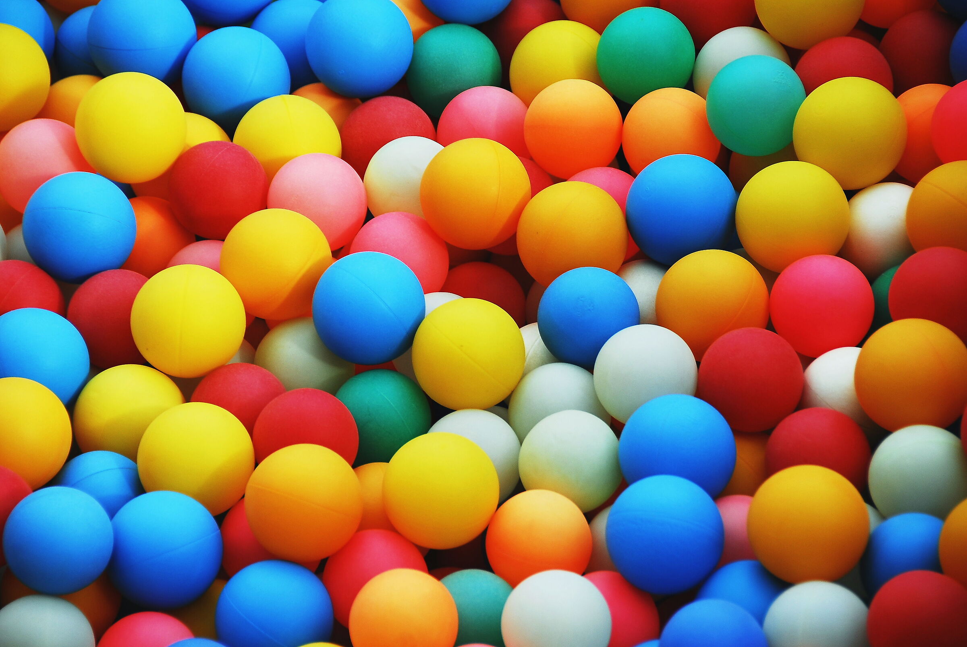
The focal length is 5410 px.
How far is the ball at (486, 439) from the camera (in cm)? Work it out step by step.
Endpoints: (437, 420), (513, 490)
Real size: about 6.6 cm
Size in the image = sqrt((513 - 437)^2 + (490 - 420)^2) = 103 px
Distance = focal length * real size / size in the image = 5410 * 6.6 / 103 = 346.7 cm
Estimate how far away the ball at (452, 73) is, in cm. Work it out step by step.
Endpoints: (409, 89), (494, 45)
Real size: about 6.5 cm
Size in the image = sqrt((494 - 409)^2 + (89 - 45)^2) = 96 px
Distance = focal length * real size / size in the image = 5410 * 6.5 / 96 = 366.3 cm
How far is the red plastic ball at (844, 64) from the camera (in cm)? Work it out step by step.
Endpoints: (795, 69), (890, 66)
Real size: about 6.2 cm
Size in the image = sqrt((890 - 795)^2 + (69 - 66)^2) = 95 px
Distance = focal length * real size / size in the image = 5410 * 6.2 / 95 = 353.1 cm
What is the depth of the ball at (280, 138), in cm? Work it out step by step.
Endpoints: (235, 143), (326, 111)
Real size: about 6.5 cm
Size in the image = sqrt((326 - 235)^2 + (143 - 111)^2) = 96 px
Distance = focal length * real size / size in the image = 5410 * 6.5 / 96 = 366.3 cm
